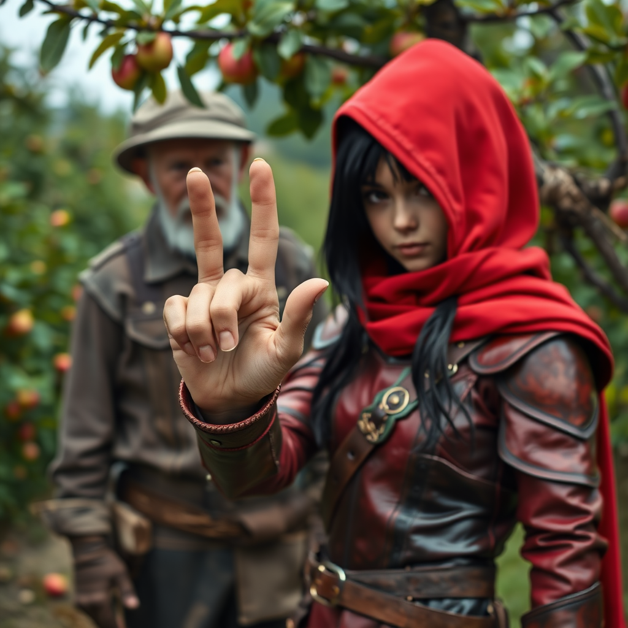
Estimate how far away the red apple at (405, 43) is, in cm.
216.2
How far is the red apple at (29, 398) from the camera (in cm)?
375.2
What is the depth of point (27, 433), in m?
3.959
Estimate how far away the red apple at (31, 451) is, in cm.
399.2
